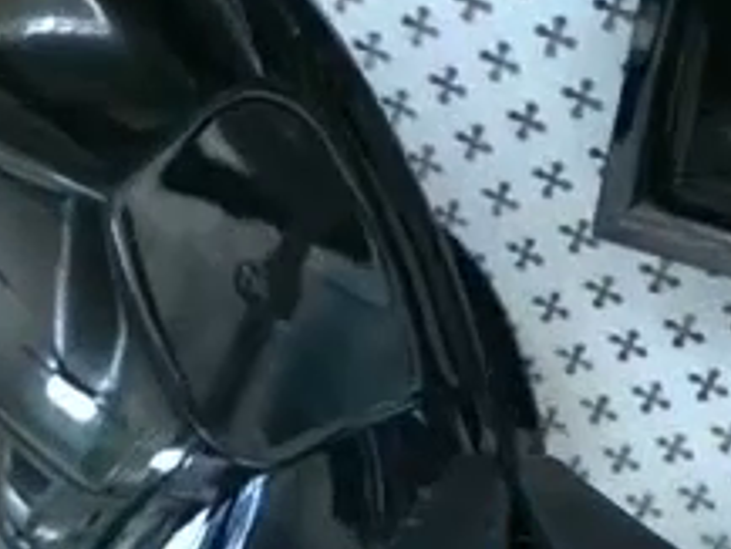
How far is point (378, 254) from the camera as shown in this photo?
13.5 centimetres

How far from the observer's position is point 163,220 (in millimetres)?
143

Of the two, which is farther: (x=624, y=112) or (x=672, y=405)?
(x=672, y=405)

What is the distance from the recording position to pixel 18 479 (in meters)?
0.15

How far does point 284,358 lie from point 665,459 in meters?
0.10

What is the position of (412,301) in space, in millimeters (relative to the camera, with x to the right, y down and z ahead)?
(6, 3, 134)

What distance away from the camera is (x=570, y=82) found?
0.19m

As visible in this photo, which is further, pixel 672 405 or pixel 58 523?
pixel 672 405

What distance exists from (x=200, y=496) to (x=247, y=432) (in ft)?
0.04

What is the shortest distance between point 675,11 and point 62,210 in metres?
0.09

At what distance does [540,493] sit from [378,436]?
42 mm

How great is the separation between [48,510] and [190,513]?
0.84 inches

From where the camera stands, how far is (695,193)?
0.571ft

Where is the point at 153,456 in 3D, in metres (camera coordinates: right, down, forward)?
(-0.028, 0.024, 0.147)

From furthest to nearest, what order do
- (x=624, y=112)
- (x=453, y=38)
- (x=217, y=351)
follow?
(x=453, y=38) → (x=624, y=112) → (x=217, y=351)

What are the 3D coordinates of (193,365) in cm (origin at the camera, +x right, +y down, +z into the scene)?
(-2.2, 1.2, 14.4)

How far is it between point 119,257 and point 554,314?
92 mm

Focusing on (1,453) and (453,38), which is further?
(453,38)

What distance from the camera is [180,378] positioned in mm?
145

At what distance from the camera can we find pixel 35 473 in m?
0.15

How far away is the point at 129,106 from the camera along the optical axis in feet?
0.47

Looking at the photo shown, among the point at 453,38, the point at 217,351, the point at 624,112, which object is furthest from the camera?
the point at 453,38

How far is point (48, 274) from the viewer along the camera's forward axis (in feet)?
0.49
